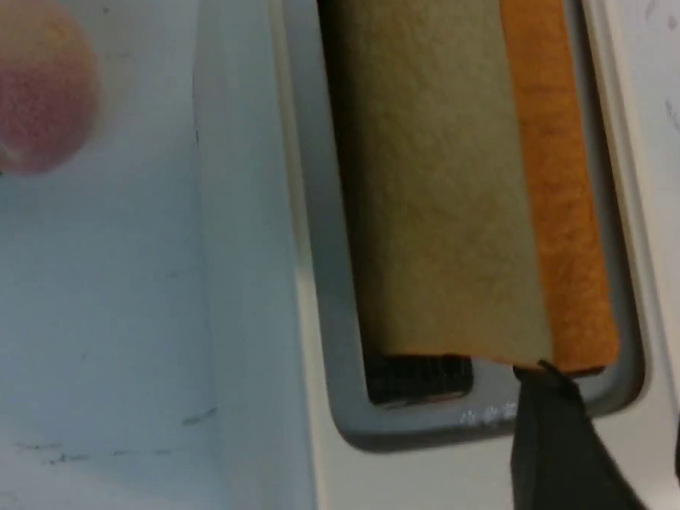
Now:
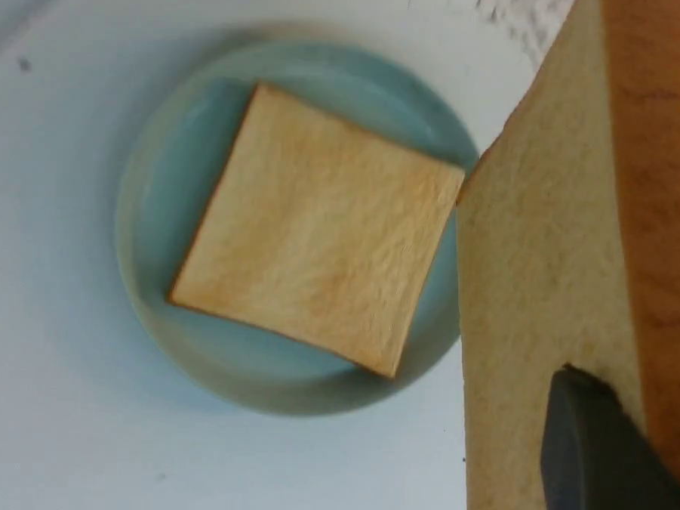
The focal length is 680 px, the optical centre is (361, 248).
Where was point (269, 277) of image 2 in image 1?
out of view
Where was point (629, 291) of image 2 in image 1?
moved
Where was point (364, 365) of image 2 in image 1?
out of view
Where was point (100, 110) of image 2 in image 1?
out of view
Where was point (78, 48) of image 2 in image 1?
out of view
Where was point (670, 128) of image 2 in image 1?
moved
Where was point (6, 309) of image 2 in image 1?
out of view
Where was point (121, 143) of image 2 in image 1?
out of view
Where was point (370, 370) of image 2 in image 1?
out of view
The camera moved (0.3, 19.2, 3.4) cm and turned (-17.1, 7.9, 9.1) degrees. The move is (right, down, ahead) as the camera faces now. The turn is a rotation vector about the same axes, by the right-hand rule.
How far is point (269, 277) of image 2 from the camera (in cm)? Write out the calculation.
In image 1: out of view, so can't triangulate
Depth: about 30.5 cm
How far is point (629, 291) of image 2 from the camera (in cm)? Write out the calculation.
In image 1: it moved, so can't triangulate
Depth: about 9.9 cm
